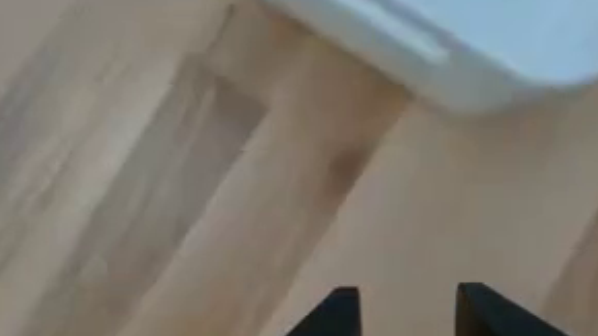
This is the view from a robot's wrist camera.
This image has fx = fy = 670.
> How far from the camera would you say the point at (27, 168) is (metres)? Reply in plain English.
0.242 m, roughly.
> what depth is the point at (155, 304) at
Report lengths in metres. Reply in plain English.
Maybe 0.238 m.
> Compute the norm of the vector from the point at (15, 93) to the point at (27, 168). Report lengths in metres. Reply in plain English.
I'd say 0.027 m.
> How far does the camera sit from the point at (170, 120) (metres)? Reply in plain English.
Somewhere near 0.250 m.
> how far is the point at (155, 184) from the point at (157, 291) in real life
Report lengths in metres. Reply in plain English.
approx 0.038 m
